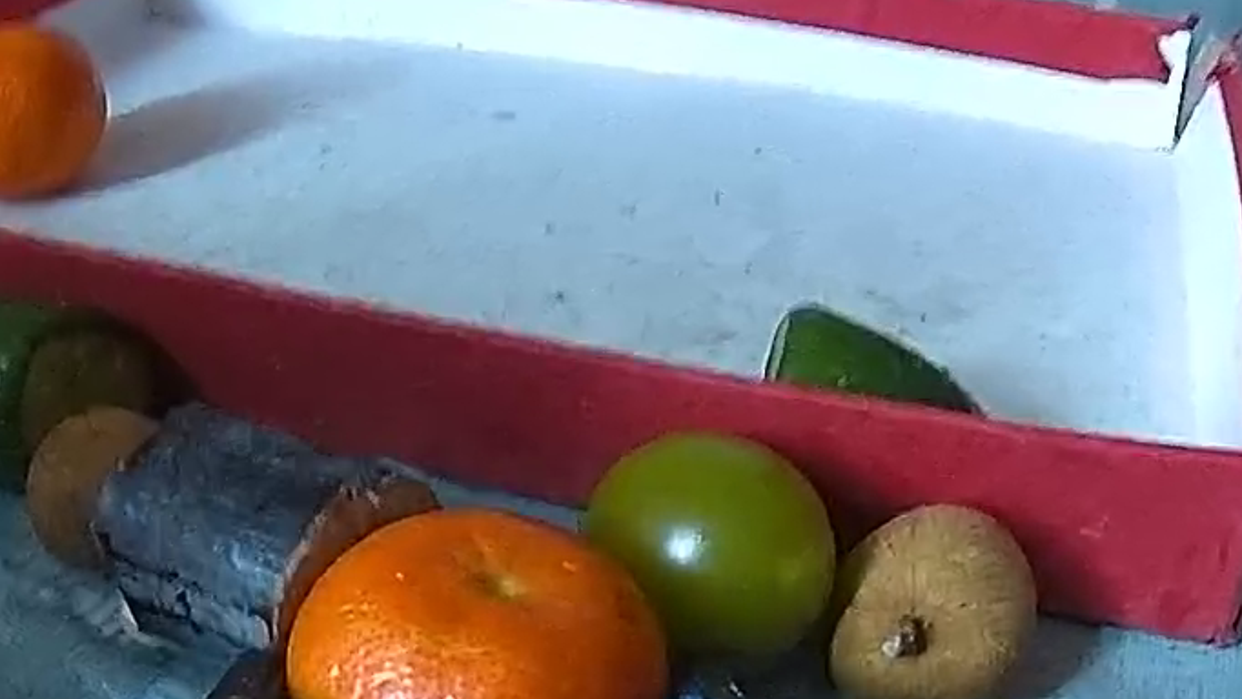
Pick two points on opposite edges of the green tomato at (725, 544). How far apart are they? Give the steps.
True size ≈ 3.2 cm
Edge pixels: (650, 443), (800, 645)
Size in the image = √((800 − 650)² + (645 − 443)²) = 252 px
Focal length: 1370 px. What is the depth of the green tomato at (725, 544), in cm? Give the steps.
Depth = focal length × true size / size in the image = 1370 × 3.2 / 252 = 17.4 cm
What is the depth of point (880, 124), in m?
0.33
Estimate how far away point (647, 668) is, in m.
0.14
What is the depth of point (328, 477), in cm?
17.3
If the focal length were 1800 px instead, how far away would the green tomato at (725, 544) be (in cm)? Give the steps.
Depth = focal length × true size / size in the image = 1800 × 3.2 / 252 = 22.9 cm
